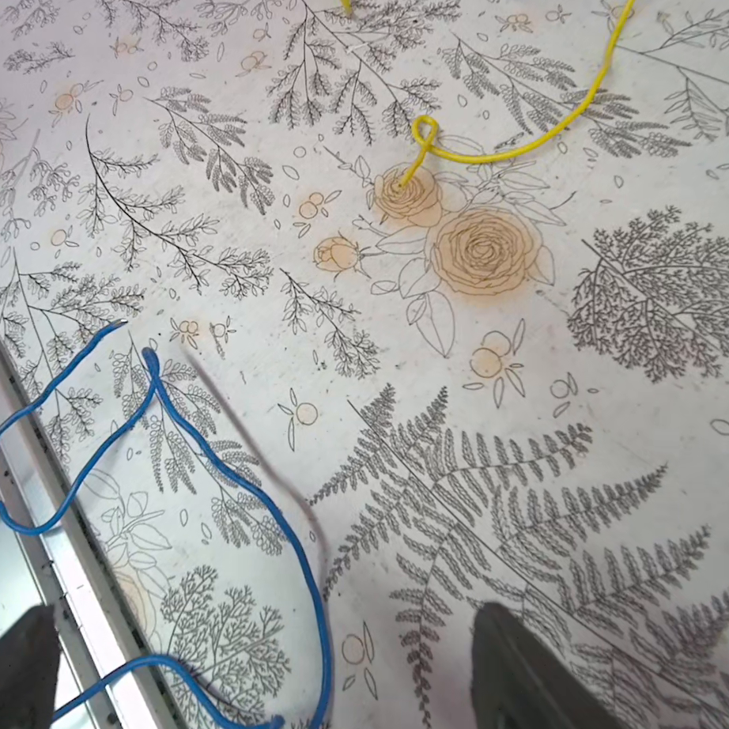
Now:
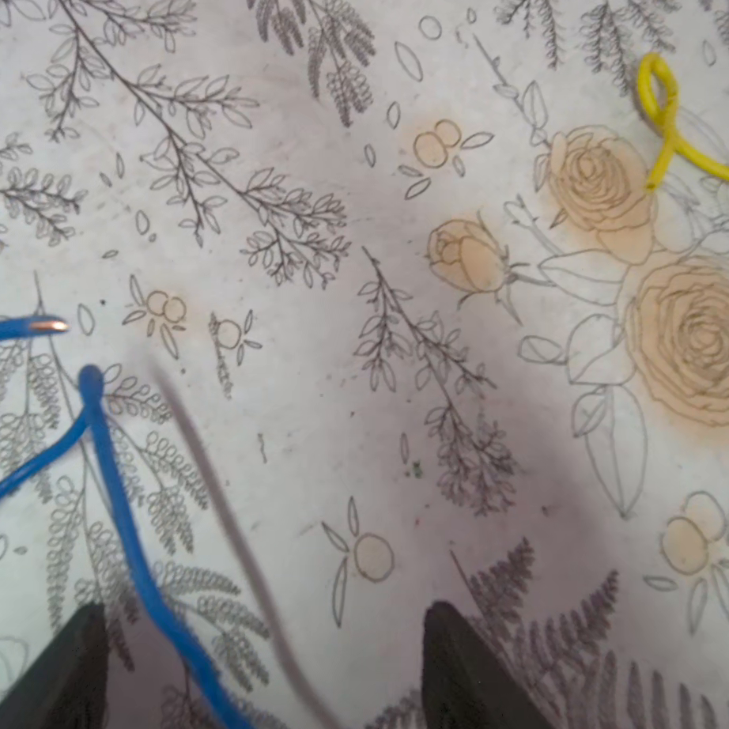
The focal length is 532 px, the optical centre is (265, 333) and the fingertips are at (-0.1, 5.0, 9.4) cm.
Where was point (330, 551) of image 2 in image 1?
[283, 416]
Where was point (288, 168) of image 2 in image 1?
[237, 244]
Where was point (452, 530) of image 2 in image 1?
[347, 389]
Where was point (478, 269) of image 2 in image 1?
[342, 258]
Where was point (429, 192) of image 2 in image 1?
[311, 230]
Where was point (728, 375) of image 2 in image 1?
[500, 264]
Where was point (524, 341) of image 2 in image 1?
[373, 285]
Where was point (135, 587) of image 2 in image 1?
[192, 455]
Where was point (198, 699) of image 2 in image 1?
[227, 499]
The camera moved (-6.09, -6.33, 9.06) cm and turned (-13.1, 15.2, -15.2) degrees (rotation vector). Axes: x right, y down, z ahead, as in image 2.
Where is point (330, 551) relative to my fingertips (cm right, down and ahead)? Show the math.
Match in image 1: (283, 416)
Lens distortion: small
With the camera's turn undone = (283, 416) rotated by (13.1, -15.2, 15.2) degrees = (134, 278)
Disparity in y = 278 - 551 = -273 px
Pixels from centre = 278 - 333 = -55 px
Depth = (focal length * move down - pixels from centre * move ahead) / disparity = (532 * (-6.33) - (-55) * 9.06) / (-273) = (-3367.56 - (-498.3)) / (-273) = -2869.26 / (-273) = 10.5 cm
Right of the camera ~ 1.3 cm
Down from the camera ~ 4.0 cm
Offset = (right, down, depth) - fingertips = (1.3, 4.0, 10.5) - (-0.1, 5.0, 9.4) = (1.4, -1.0, 1.1) cm
Is that point where the fingertips would close? maybe
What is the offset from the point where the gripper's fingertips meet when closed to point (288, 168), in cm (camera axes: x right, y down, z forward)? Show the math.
Match in image 1: (237, 244)
Lens distortion: small
With the camera's turn undone = (237, 244) rotated by (13.1, -15.2, 15.2) degrees = (129, 80)
Disparity in x = 129 - 288 = -159 px
Pixels from centre = 129 - 265 = -136 px
Depth = (focal length * move right - pixels from centre * move ahead) / disparity = (532 * (-6.09) - (-136) * 9.06) / (-159) = (-3239.88 - (-1232.16)) / (-159) = -2007.72 / (-159) = 12.6 cm
Right of the camera ~ 0.6 cm
Down from the camera ~ -3.7 cm
Offset = (right, down, depth) - fingertips = (0.6, -3.7, 12.6) - (-0.1, 5.0, 9.4) = (0.7, -8.7, 3.2) cm
Is that point where the fingertips would close? no
